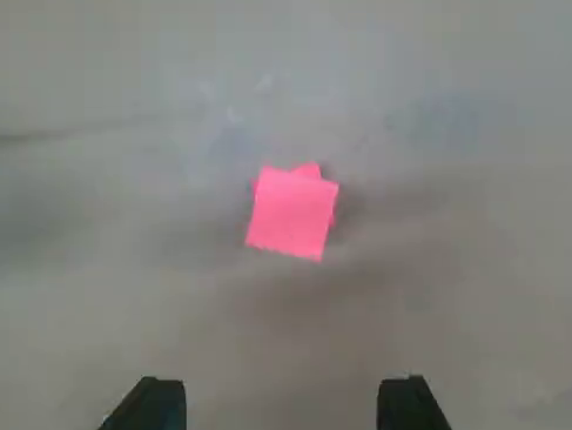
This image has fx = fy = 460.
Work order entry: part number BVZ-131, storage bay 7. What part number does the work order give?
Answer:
BVZ-131
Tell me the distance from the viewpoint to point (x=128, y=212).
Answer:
around 46.5 cm
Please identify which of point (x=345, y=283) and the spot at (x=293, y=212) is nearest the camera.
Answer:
the spot at (x=293, y=212)
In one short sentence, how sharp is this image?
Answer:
The image is soft and somewhat blurry.
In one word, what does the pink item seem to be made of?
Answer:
Paper
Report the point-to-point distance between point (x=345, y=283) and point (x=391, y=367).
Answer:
around 10.9 cm
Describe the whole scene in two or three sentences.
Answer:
Two bright pink squares, which look like sticky notes, overlap at different angles near the middle of a plain greyish surface. The surface has some smudges and darker patches. Two dark gripper fingers show at the bottom edge.
